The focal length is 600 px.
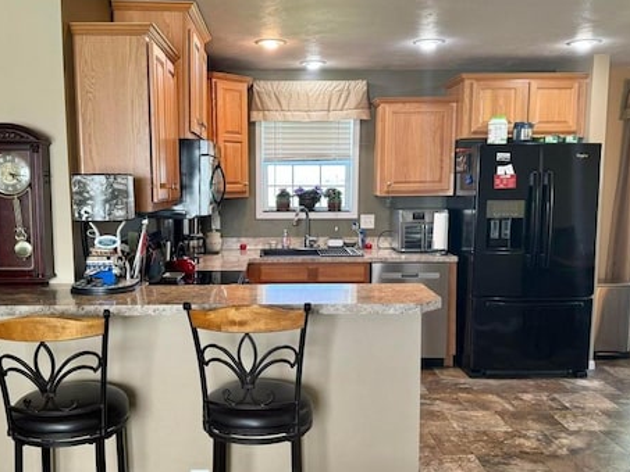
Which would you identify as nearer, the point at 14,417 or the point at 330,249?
the point at 14,417

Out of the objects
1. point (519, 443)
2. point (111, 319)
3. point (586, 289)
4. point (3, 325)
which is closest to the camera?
point (3, 325)

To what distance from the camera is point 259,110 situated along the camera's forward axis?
513 centimetres

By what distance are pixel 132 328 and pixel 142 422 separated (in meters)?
0.38

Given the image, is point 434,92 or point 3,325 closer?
point 3,325

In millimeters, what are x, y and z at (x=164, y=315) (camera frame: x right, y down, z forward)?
(-579, 308, 2271)

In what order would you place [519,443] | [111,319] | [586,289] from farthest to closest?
[586,289] → [519,443] → [111,319]

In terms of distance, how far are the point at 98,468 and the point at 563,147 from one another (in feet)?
12.8

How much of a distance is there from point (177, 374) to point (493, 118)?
11.3 feet

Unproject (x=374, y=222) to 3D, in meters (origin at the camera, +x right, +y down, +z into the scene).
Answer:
(0.53, -0.11, 5.37)

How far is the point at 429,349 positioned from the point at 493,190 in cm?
134

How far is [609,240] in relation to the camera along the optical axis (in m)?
5.41

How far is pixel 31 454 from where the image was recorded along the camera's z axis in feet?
7.58

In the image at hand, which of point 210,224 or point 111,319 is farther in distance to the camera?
point 210,224

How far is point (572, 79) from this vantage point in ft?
15.8

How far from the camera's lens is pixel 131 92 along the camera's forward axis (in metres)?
2.46

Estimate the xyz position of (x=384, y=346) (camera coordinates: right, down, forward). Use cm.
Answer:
(27, 43, 234)

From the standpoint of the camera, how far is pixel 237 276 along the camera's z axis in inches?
154

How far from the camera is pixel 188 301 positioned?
2.09 metres

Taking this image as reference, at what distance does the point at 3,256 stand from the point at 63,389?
68cm

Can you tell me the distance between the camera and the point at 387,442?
2.36m

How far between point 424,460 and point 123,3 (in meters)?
2.89

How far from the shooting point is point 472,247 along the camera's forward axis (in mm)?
4639
